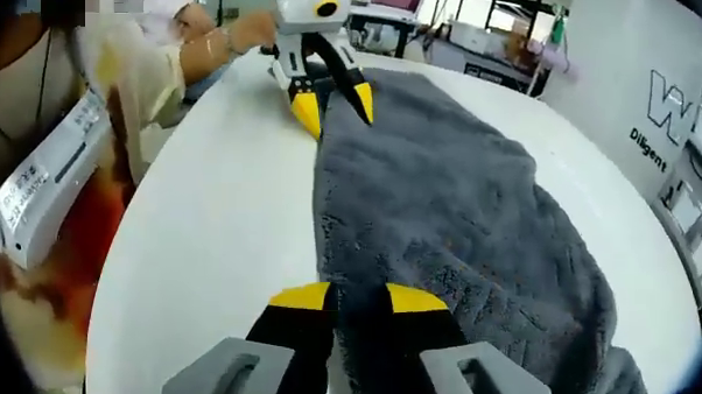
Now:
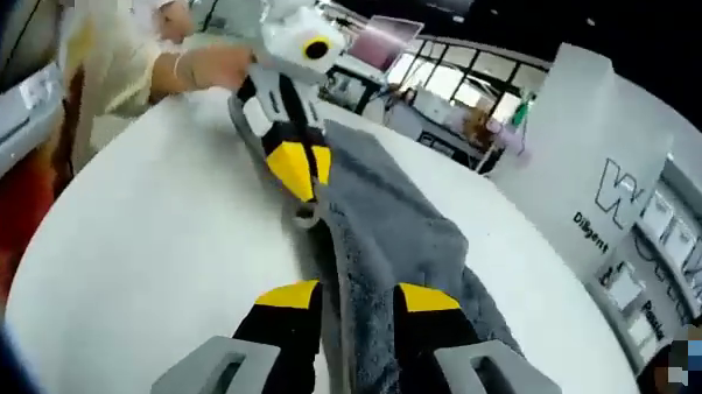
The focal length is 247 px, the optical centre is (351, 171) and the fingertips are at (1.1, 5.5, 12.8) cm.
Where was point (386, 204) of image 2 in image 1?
[451, 134]
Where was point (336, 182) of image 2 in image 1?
[390, 122]
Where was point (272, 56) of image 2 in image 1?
[290, 24]
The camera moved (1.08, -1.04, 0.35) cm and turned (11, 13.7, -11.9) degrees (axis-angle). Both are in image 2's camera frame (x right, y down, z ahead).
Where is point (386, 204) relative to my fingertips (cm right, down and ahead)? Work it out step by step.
Same point in image 1: (451, 134)
Lens distortion: small
Without the rotation = (451, 134) rotated by (-11, -13.7, 11.9) degrees = (387, 196)
Disparity in y = 196 - 204 = -8 px, too small to triangulate
Estimated depth ≈ 30.1 cm
Right of the camera = (x - centre x) · depth / focal length = (386 - 351) · 30.1 / 247 = 4.3 cm
Down from the camera = (y - centre y) · depth / focal length = (204 - 171) · 30.1 / 247 = 4.0 cm
Offset = (right, down, depth) - fingertips = (4.3, 4.0, 30.1) - (1.1, 5.5, 12.8) = (3.2, -1.5, 17.3) cm
If I closed now, would that point be between the fingertips? no
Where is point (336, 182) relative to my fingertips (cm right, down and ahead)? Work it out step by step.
Same point in image 1: (390, 122)
Lens distortion: small
Without the rotation = (390, 122) rotated by (-11, -13.7, 11.9) degrees = (335, 173)
Disparity in y = 173 - 182 = -9 px, too small to triangulate
Estimated depth ≈ 30.0 cm
Right of the camera = (x - centre x) · depth / focal length = (336 - 351) · 30.0 / 247 = -1.8 cm
Down from the camera = (y - centre y) · depth / focal length = (182 - 171) · 30.0 / 247 = 1.3 cm
Offset = (right, down, depth) - fingertips = (-1.8, 1.3, 30.0) - (1.1, 5.5, 12.8) = (-2.9, -4.2, 17.2) cm
If I closed now, would that point be between the fingertips? no
